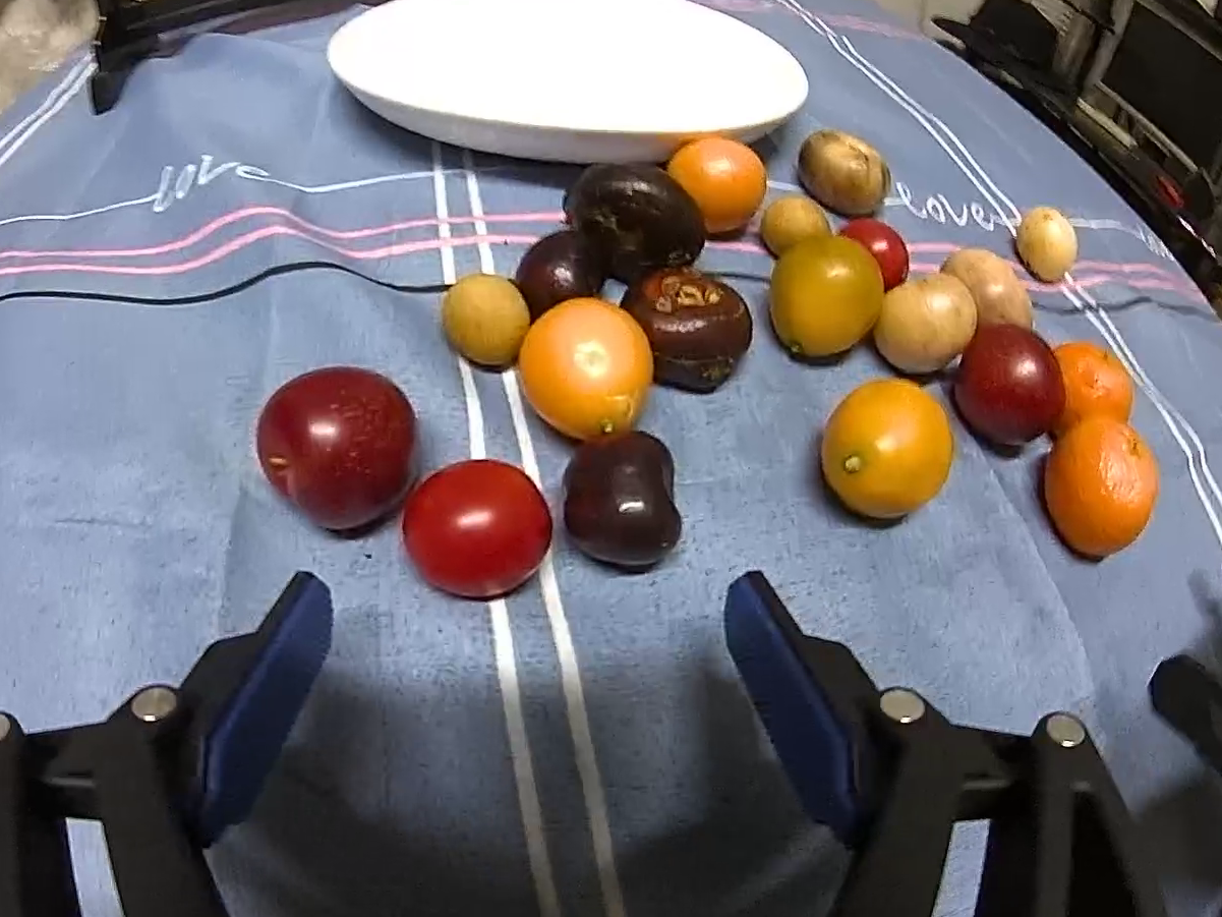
Input: Is the gripper opening of 8 cm too narrow to fit around the red tomato located at (478, 528)? Return a boolean.
Output: false
Input: Express, in the camera's frame, the shift needed to bring the white dish located at (425, 73) to the location of the red tomato located at (478, 528): left/right, up/down, forward/back. Measure in centimeters. Round it. Count right and up and forward as positive.
Output: [5, -21, -18]
